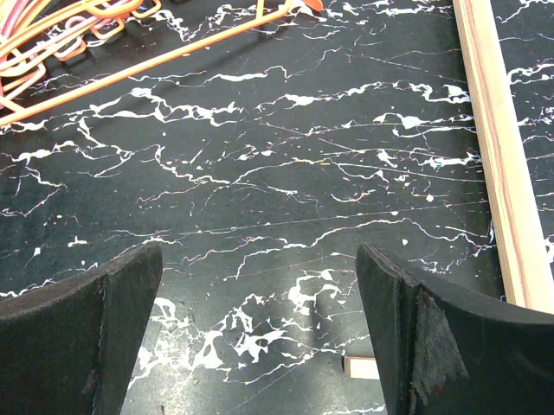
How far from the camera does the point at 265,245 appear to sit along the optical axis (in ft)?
0.954

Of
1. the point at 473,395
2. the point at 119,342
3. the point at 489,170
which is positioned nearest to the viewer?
the point at 473,395

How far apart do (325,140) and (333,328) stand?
0.170 meters

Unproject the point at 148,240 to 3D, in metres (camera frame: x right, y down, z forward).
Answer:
(-0.111, 0.026, 0.293)

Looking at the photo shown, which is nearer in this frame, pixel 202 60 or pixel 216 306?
pixel 216 306

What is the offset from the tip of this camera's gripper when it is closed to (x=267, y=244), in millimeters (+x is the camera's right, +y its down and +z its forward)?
(-1, 12, 142)

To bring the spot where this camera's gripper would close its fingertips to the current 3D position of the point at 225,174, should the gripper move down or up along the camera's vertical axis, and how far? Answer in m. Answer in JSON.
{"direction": "up", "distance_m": 0.050}

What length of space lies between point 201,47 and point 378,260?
33.1 cm

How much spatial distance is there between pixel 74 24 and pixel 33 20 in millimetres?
57

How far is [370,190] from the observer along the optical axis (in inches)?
12.10

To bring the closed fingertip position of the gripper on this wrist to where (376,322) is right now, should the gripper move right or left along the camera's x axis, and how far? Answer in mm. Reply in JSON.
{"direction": "right", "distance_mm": 44}

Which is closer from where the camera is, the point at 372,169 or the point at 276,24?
the point at 372,169

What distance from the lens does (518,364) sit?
0.055m

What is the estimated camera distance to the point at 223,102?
34.0 centimetres

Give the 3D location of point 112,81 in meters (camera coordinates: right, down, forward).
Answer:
(-0.157, -0.123, 0.321)

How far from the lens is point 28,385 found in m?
0.068

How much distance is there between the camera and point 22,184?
31.2cm

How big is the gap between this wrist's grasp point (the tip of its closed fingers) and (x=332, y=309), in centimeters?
14.8

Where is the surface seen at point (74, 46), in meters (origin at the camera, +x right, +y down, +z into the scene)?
(-0.209, -0.169, 0.345)

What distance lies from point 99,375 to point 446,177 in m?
0.308

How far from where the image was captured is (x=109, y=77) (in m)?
0.319

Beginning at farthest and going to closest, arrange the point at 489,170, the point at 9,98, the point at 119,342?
the point at 9,98
the point at 489,170
the point at 119,342

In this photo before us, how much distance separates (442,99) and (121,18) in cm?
34.9

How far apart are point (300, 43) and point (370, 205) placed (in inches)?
7.64

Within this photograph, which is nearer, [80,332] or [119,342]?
[80,332]

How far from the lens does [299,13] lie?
379mm

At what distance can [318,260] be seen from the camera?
28.6cm
